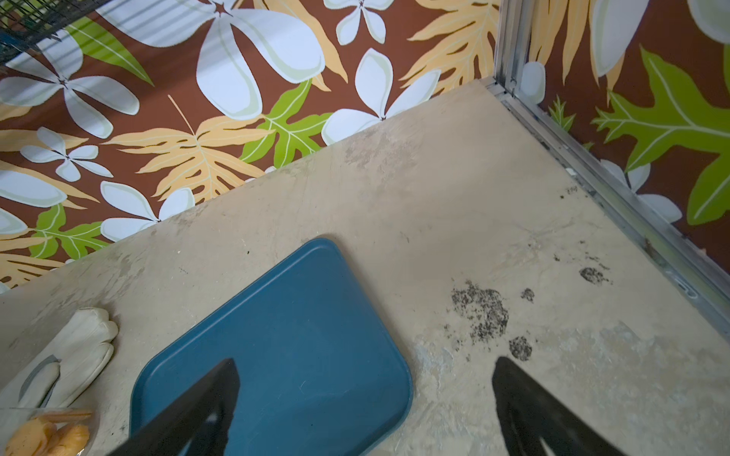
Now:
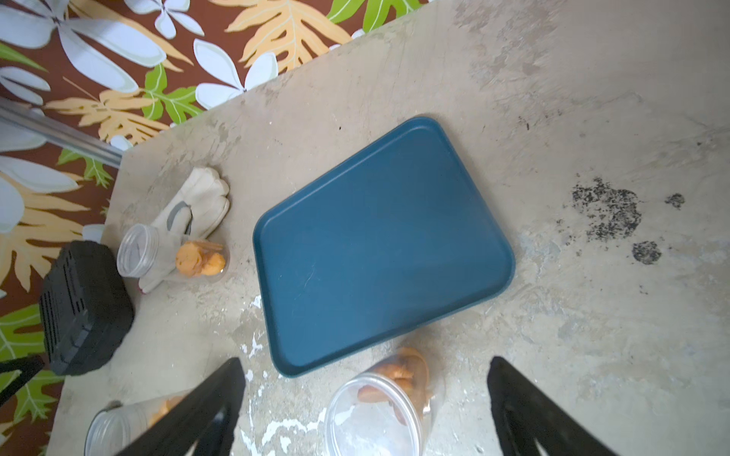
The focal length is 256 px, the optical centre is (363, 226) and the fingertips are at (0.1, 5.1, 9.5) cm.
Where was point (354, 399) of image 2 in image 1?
out of view
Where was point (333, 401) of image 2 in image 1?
out of view
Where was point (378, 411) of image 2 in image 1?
out of view
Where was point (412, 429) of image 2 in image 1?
out of view
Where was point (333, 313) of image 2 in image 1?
out of view
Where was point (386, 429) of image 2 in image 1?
out of view
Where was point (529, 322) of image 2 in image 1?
[438, 452]
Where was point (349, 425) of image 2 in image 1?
out of view
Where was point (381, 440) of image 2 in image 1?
out of view
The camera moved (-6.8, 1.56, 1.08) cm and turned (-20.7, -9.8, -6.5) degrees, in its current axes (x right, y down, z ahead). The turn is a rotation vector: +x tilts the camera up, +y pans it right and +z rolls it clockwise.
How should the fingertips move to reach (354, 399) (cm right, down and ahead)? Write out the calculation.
In image 1: out of view, so can't triangulate
Estimated depth ≈ 17.2 cm
Right of the camera ≈ -0.6 cm
Down from the camera ≈ 10.8 cm
From the fingertips = (right, down, depth) - fingertips = (-0.6, 10.8, 17.2) - (0.1, 5.1, 9.5) = (-0.7, 5.7, 7.7) cm
Is that point where the fingertips would close? no
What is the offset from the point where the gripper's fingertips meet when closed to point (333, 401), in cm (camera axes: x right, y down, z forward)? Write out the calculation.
In image 1: out of view, so can't triangulate
Estimated depth ≈ 17.6 cm
Right of the camera ≈ -2.1 cm
Down from the camera ≈ 11.2 cm
From the fingertips = (right, down, depth) - fingertips = (-2.1, 11.2, 17.6) - (0.1, 5.1, 9.5) = (-2.2, 6.1, 8.1) cm
Is that point where the fingertips would close? no
